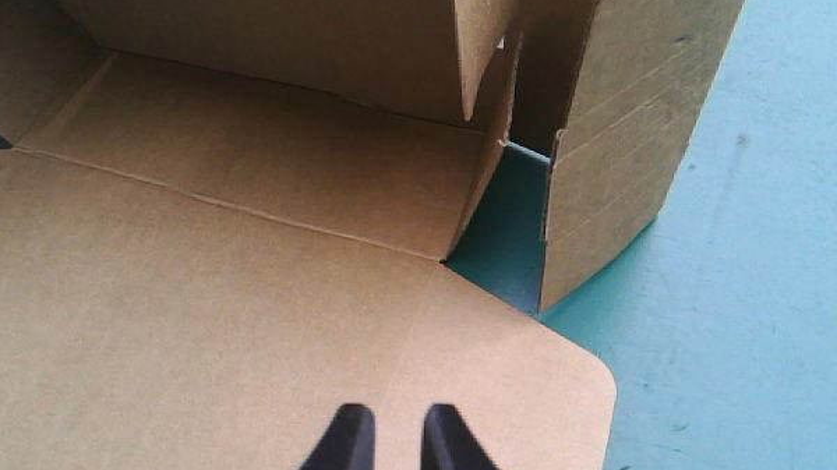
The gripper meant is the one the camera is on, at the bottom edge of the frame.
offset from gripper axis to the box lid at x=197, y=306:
0.098 m to the left, 0.066 m down
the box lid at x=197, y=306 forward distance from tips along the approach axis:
0.216 m
